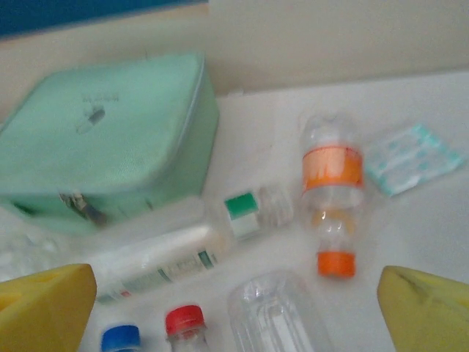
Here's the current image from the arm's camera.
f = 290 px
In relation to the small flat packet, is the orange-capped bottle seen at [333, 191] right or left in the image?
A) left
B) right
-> A)
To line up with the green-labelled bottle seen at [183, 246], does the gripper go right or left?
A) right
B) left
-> B)
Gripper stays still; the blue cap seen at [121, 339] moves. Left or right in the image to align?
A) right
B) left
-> A)
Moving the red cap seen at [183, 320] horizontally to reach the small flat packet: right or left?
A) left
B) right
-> B)
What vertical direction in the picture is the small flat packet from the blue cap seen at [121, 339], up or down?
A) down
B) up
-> B)
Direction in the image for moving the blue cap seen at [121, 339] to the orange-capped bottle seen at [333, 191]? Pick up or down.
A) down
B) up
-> B)
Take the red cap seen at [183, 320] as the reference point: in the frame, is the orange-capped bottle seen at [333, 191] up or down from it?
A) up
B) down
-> A)
